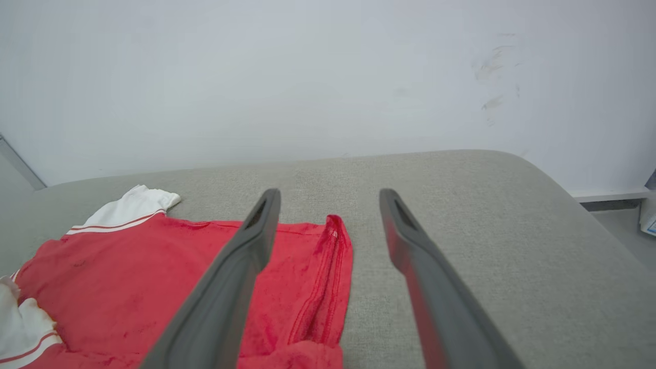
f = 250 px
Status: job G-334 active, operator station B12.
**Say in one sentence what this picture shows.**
Two dark gripper fingers reach over a grey surface where a piece of red fabric with white parts is lying.

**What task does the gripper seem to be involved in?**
It seems to be handling or folding a garment laid on a table.

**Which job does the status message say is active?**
Job G-334

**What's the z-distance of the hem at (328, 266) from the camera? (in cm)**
26.5

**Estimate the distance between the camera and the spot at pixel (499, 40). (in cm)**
49.8

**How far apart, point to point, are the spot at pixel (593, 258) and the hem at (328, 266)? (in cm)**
28.1

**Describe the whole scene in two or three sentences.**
A grey table with rounded corners stands against a pale, slightly scuffed wall. Red fabric with white trimmed parts lies on the left side of the table, while the right side is bare. Two blurry dark gripper fingers point into the view from the bottom.

